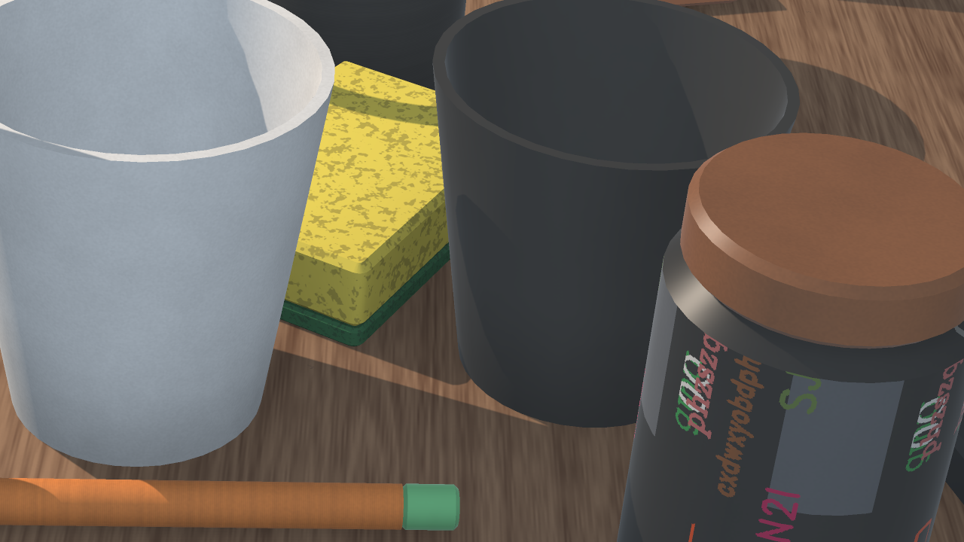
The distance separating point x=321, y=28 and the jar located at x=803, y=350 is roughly 27.3 centimeters.
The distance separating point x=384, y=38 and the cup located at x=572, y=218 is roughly 17.5 centimeters.
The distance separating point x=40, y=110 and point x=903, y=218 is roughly 21.8 centimeters.
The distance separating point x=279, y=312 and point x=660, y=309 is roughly 11.4 centimeters.
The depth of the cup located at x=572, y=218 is 51.7 centimeters.
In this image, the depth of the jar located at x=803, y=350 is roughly 43.8 centimeters.
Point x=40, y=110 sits 54.4 centimeters from the camera.
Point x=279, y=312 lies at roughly 53.8 centimeters from the camera.
